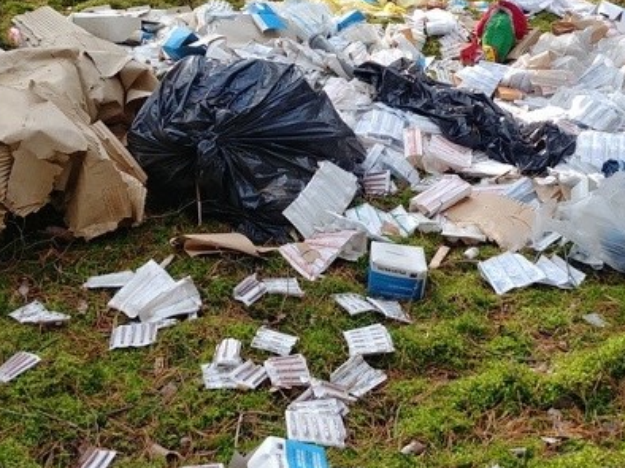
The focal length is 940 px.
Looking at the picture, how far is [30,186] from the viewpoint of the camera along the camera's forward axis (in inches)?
138

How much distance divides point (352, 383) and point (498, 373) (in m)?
0.46

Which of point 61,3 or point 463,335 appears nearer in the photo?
point 463,335

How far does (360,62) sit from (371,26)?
69 centimetres

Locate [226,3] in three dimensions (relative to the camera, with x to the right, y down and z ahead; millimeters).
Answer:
(-538, -1430, 5710)

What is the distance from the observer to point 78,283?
357cm

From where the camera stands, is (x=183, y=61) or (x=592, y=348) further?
(x=183, y=61)

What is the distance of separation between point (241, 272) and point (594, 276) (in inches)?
52.8

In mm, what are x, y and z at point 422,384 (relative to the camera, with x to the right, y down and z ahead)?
(346, 467, 2991)

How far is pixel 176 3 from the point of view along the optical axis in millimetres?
6200

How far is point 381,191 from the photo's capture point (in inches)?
165

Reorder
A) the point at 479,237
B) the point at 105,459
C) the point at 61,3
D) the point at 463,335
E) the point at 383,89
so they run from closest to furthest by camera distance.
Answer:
the point at 105,459
the point at 463,335
the point at 479,237
the point at 383,89
the point at 61,3

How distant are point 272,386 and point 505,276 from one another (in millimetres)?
1066

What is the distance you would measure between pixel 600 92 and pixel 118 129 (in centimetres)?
251

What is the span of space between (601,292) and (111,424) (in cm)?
179

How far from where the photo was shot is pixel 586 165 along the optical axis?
14.0ft

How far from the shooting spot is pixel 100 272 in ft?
11.9

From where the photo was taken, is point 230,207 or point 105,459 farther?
point 230,207

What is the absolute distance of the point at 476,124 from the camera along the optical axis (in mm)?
4614

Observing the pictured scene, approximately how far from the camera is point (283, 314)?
3351mm

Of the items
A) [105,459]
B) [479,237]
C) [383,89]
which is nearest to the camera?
[105,459]

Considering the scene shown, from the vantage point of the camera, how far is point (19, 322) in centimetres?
332

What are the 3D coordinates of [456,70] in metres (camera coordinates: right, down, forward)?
(0.83, -0.95, 5.34)
